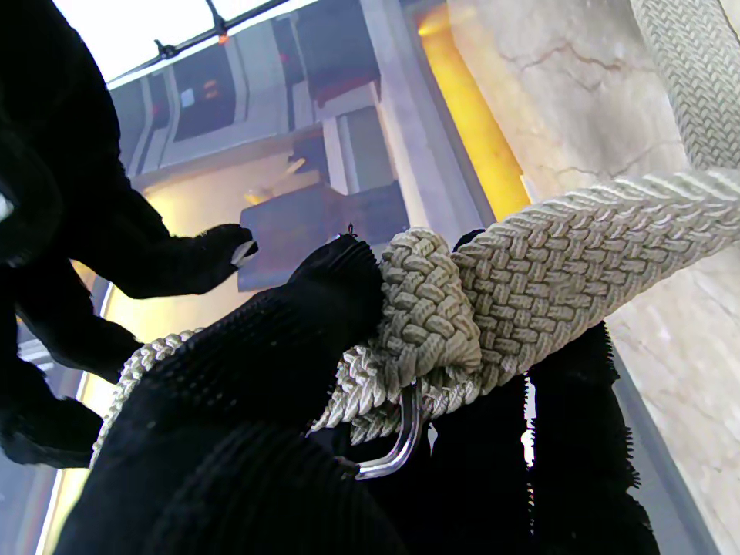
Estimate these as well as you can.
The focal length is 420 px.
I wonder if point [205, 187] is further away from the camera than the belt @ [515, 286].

Yep.

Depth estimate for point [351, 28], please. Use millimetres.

Close to 861 millimetres.

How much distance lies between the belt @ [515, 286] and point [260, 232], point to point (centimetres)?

~57.4 centimetres

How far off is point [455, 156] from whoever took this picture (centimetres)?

Estimated at 64.2 centimetres.

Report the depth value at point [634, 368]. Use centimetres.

It's roughly 40.8 centimetres from the lens.

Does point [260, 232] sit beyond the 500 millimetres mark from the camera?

Yep.

